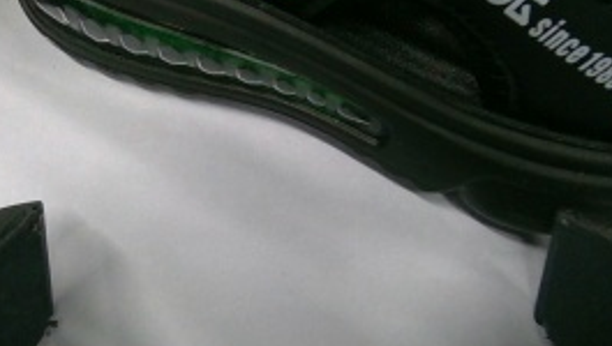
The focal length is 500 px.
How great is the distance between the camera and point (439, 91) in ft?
0.30

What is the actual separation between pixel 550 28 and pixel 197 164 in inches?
2.72

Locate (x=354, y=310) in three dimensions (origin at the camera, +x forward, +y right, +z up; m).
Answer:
(0.097, 0.009, -0.026)

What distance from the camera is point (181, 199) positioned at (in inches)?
4.09

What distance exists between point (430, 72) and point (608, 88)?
26 millimetres

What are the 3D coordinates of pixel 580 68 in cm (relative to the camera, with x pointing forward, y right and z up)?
(8.0, 4.0, 1.6)

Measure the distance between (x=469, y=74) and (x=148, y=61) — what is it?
6.4cm

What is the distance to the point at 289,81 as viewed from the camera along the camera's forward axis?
0.334ft

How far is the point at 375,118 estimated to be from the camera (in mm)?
98

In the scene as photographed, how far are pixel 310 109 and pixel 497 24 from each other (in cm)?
3.9

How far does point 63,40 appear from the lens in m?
0.11

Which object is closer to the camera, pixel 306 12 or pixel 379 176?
pixel 306 12

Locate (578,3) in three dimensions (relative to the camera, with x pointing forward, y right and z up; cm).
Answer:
(7.4, 3.7, 2.3)

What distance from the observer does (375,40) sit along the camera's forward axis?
91 millimetres

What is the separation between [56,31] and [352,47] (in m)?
0.07

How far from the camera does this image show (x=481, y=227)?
0.356 feet

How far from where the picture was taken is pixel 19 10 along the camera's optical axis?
0.407 feet

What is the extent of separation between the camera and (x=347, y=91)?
0.313 feet

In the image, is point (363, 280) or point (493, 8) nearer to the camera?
point (493, 8)
